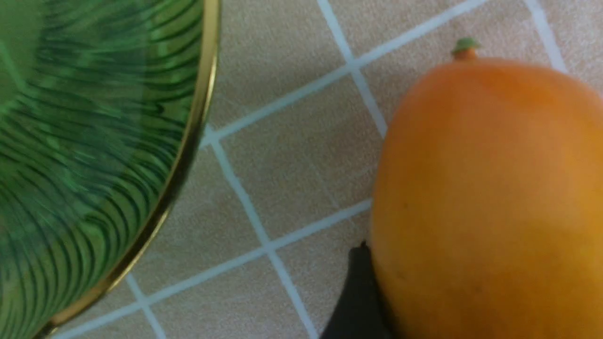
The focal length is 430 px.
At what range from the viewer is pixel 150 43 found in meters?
0.129

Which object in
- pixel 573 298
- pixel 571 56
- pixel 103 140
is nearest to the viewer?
pixel 573 298

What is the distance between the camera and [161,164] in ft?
0.380

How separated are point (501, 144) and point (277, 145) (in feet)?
0.229

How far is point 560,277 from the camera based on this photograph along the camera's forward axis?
0.237 feet

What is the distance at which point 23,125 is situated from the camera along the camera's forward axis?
142 millimetres

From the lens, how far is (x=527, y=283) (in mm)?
74

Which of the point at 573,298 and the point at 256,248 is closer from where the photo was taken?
the point at 573,298

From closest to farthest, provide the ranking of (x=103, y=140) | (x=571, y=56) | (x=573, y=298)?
1. (x=573, y=298)
2. (x=571, y=56)
3. (x=103, y=140)

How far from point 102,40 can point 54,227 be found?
0.062 m

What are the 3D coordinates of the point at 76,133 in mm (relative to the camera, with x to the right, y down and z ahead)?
(-76, -14, 140)

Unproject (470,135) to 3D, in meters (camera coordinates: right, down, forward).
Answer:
(0.031, -0.008, 0.083)

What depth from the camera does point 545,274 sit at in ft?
0.239

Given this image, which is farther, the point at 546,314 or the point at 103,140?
the point at 103,140

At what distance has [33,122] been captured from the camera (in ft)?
0.465

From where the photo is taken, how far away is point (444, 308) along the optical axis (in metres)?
0.082

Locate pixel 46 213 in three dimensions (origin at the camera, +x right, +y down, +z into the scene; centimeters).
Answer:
(-8.7, 1.2, 14.2)

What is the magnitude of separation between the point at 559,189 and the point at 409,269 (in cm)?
3.1

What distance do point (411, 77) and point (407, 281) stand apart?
2.44 inches

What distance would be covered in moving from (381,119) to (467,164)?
49mm

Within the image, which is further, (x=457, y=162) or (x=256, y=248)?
(x=256, y=248)

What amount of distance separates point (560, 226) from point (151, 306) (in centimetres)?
12.8

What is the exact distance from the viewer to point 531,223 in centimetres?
7.4
